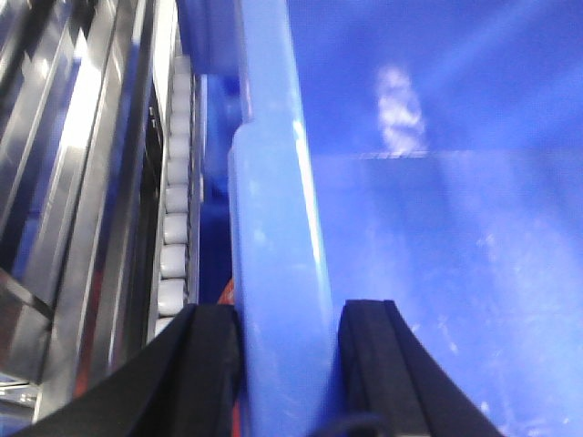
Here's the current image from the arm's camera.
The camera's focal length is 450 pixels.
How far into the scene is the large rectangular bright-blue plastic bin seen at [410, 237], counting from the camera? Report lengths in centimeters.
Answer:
~30.7 centimeters
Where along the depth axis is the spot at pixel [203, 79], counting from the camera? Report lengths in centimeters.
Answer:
~48.9 centimeters
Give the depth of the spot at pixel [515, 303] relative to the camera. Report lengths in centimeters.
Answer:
~29.2 centimeters
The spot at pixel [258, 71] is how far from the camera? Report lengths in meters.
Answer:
~0.143 meters
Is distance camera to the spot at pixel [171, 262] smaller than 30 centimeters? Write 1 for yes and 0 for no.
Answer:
0
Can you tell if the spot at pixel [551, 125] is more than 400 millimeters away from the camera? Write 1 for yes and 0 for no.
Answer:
0
